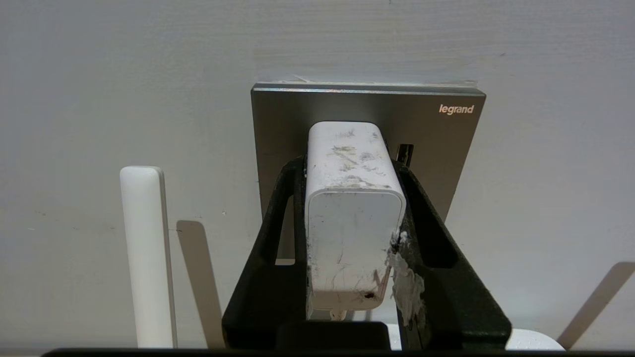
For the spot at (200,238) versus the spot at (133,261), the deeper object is the spot at (200,238).
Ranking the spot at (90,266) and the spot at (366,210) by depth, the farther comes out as the spot at (90,266).
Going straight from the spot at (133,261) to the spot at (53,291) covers 12.3 centimetres.
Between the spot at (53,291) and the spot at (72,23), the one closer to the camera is the spot at (72,23).
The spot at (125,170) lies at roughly 10.6 centimetres from the camera.
